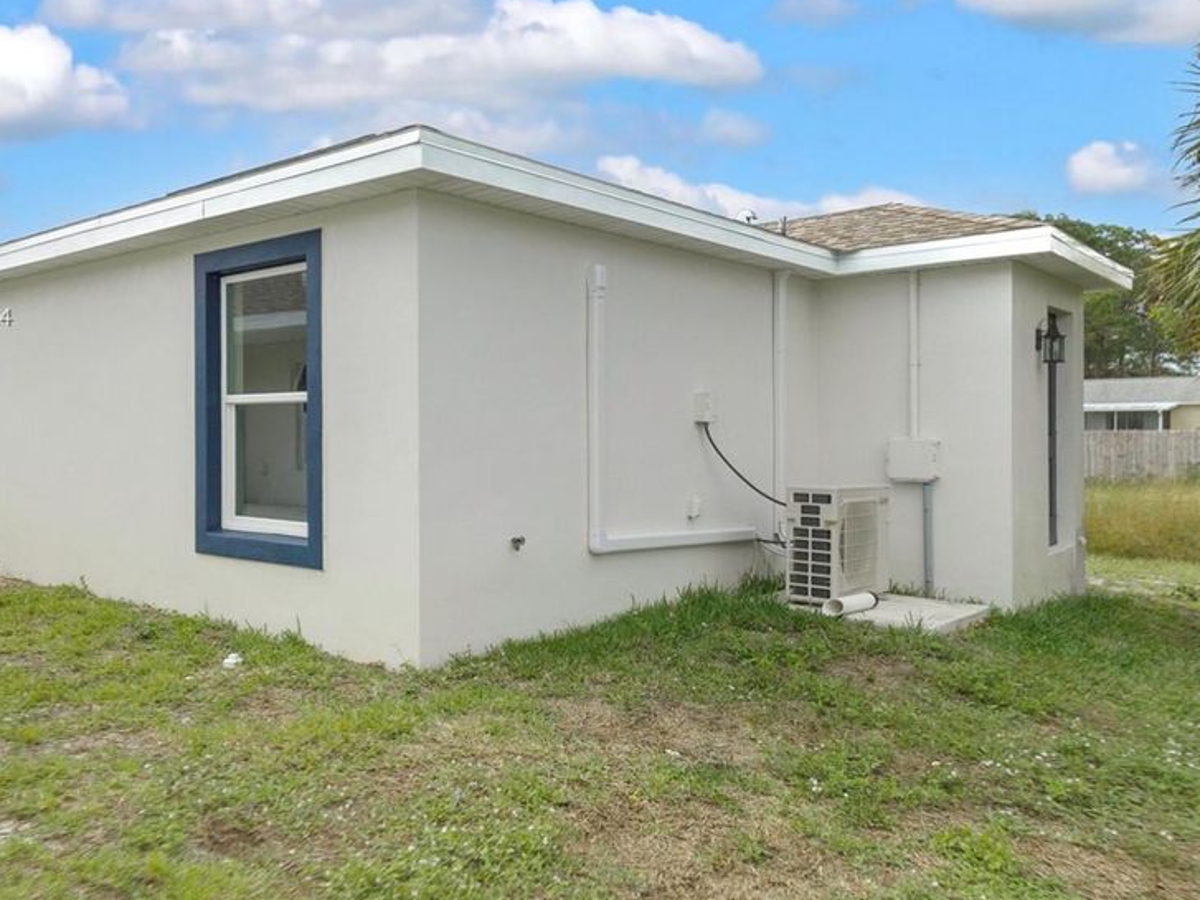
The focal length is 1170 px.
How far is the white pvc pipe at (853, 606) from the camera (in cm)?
740.2
